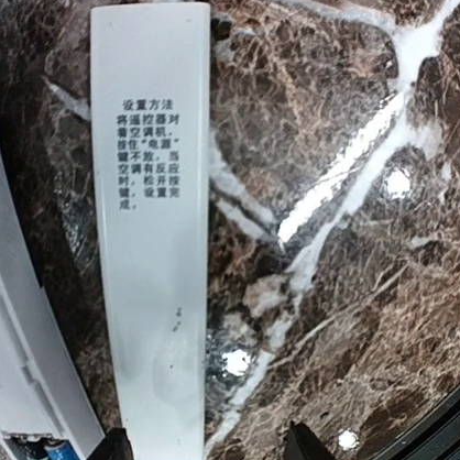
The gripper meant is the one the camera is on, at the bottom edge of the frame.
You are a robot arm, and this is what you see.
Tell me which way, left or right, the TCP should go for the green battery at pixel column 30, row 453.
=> Left, no doubt.
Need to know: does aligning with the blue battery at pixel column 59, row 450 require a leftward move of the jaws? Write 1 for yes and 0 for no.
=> 1
